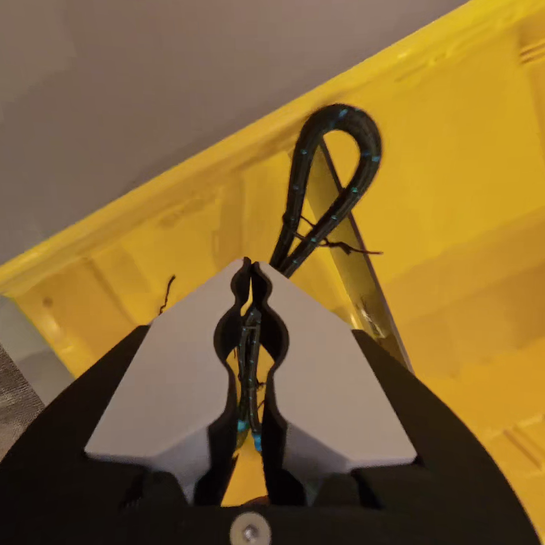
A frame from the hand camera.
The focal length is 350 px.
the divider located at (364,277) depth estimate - 22 cm
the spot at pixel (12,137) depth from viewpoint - 18 cm
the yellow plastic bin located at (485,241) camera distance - 23 cm
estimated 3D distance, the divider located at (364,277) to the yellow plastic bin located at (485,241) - 8 cm
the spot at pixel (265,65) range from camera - 19 cm
